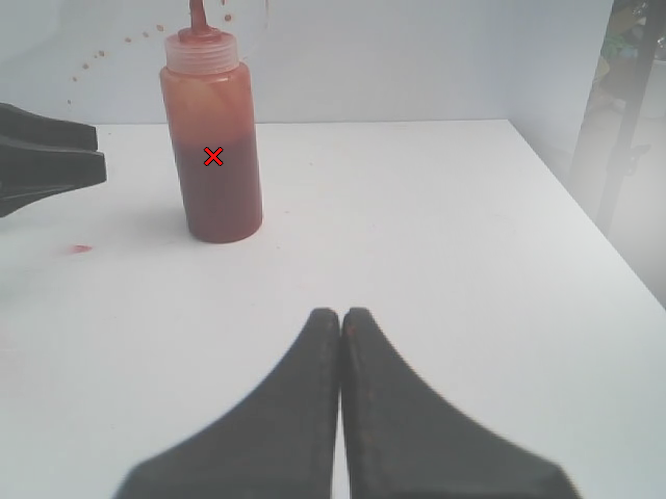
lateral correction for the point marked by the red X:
left
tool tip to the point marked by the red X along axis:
34 centimeters
